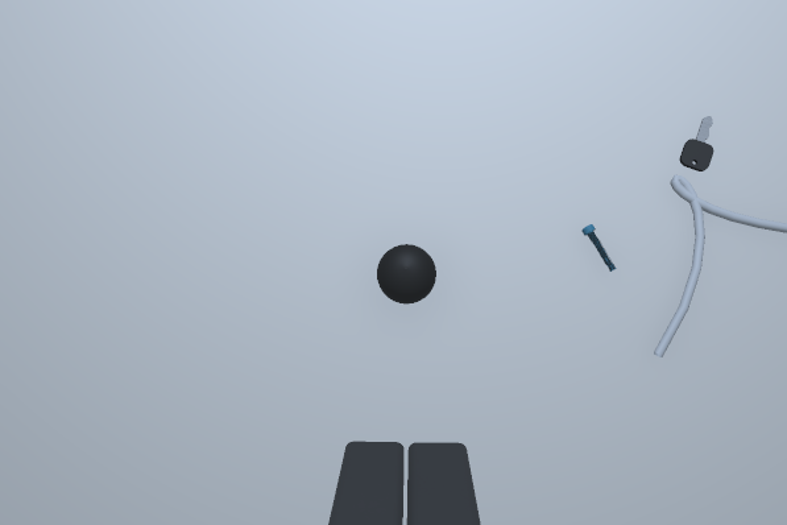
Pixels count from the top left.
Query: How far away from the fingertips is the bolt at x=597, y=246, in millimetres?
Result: The distance from the fingertips to the bolt at x=597, y=246 is 350 mm.
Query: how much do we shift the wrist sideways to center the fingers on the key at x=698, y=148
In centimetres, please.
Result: To line the gripper up with the key at x=698, y=148, it needs to move 22.4 cm right.
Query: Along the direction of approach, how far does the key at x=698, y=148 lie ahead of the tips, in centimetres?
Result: Counting only the direction the gripper points, the key at x=698, y=148 is ahead of the jaw tips by 35.3 cm.
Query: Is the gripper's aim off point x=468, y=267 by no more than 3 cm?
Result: Nope
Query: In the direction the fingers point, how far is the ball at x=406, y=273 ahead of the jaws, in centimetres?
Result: Moving straight along its axis, the tool tip reaches the level of the ball at x=406, y=273 after 27.7 cm.
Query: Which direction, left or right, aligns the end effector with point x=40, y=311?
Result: To grasp point x=40, y=311, the jaws have to slide left.
